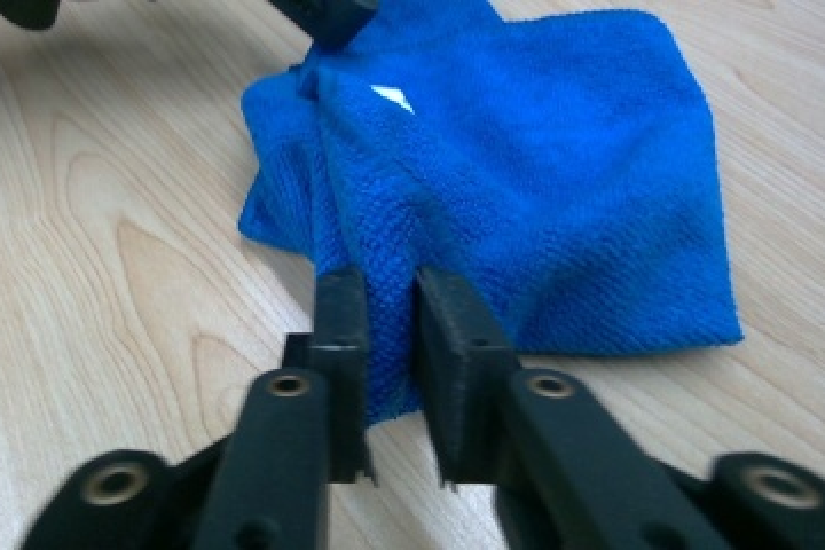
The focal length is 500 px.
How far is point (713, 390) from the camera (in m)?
0.134
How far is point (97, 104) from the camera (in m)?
0.211
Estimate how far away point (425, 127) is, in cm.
14.0
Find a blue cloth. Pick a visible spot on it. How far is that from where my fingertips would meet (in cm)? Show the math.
Where the fingertips would meet: pixel (384, 303), depth ≈ 11.2 cm
Blue cloth: pixel (523, 177), depth ≈ 14.9 cm
Forward = object depth − fingertip depth = 14.9 − 11.2 = 3.7 cm
Right of the fingertips ≈ 4.5 cm
Down from the fingertips ≈ -3.5 cm
Straight-line distance = √(forward² + right² + down²) = √(3.7² + 4.5² + (-3.5)²) = 6.8 cm
